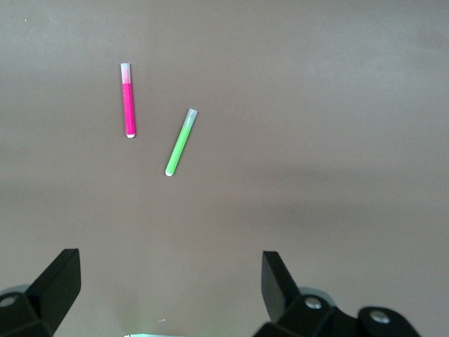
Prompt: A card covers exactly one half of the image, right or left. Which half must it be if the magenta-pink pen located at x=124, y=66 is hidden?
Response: left

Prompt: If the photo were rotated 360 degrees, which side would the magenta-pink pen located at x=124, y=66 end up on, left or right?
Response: left

